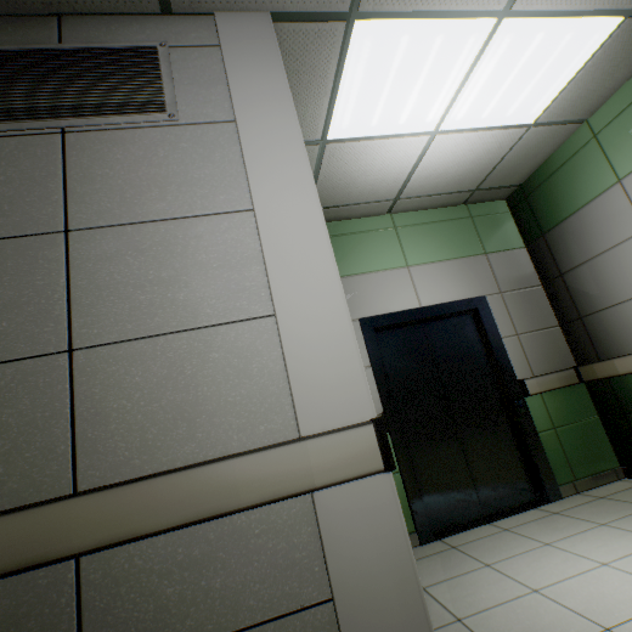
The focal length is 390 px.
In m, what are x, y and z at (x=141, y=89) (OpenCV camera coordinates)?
(-0.81, -1.06, 1.77)

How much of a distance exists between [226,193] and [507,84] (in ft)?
8.44

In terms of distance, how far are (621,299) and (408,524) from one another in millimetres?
2868

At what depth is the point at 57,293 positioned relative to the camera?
145 centimetres

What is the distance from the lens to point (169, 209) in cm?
162

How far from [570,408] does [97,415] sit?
14.6ft

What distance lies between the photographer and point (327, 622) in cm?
127

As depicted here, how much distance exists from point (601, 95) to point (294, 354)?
3.76 m

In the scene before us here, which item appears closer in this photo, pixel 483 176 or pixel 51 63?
pixel 51 63

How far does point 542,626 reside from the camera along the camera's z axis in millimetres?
1997

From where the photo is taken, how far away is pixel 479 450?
3.97 m

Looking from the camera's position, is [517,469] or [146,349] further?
[517,469]

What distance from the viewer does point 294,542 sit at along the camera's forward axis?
133 centimetres

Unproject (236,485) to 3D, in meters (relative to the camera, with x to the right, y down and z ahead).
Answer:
(-0.26, 0.55, 1.31)

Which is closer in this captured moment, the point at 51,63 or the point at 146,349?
the point at 146,349

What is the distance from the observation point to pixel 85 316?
144 centimetres

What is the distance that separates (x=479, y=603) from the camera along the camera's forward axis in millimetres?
2346

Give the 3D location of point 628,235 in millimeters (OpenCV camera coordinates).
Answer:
(2805, -734, 3449)

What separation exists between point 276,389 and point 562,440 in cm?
380

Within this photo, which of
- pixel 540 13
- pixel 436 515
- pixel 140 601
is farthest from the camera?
pixel 436 515

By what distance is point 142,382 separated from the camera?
4.60ft

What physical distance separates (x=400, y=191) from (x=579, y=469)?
3.34 meters

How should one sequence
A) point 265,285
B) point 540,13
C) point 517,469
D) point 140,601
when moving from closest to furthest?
point 140,601 < point 265,285 < point 540,13 < point 517,469
